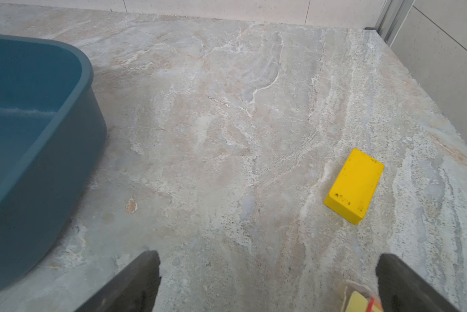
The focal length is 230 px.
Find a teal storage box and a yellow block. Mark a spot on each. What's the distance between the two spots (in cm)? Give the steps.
Teal storage box: pixel (67, 141), depth: about 14.2 cm
Yellow block: pixel (354, 185), depth: about 19.3 cm
Difference in the image plane: about 20.2 cm
Depth difference = 19.3 - 14.2 = 5.1 cm
Distance = sqrt(difference in the image plane^2 + depth difference^2) = sqrt(20.2^2 + 5.1^2) = 20.8 cm
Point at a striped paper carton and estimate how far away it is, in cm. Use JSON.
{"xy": [360, 308], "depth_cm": 13.5}
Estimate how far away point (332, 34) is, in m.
0.403
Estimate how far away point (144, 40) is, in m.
0.325
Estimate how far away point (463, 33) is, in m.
0.299
